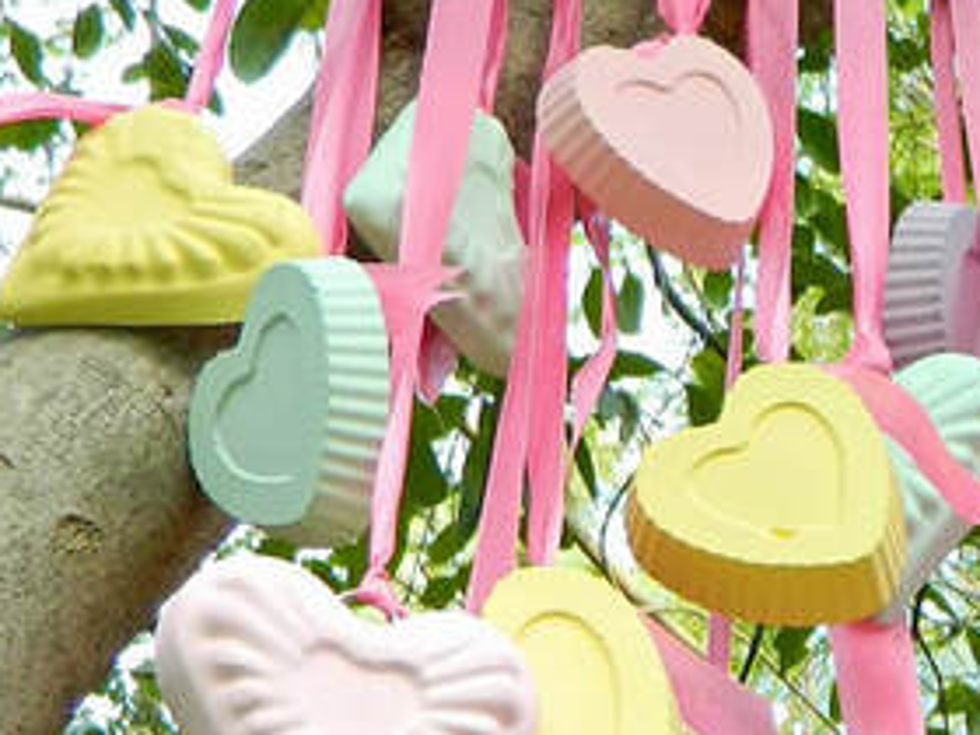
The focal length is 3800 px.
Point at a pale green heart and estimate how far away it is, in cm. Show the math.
Location: (299, 404)
Edges: (274, 530), (323, 260)
Size in pixels = sqrt((323 - 274)**2 + (530 - 260)**2) = 274 px
Real size ~ 5.1 cm
Distance = focal length * real size / size in pixels = 3800 * 5.1 / 274 = 70.7 cm
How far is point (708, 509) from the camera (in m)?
0.702
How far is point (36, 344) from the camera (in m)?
0.762
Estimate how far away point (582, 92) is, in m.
0.759
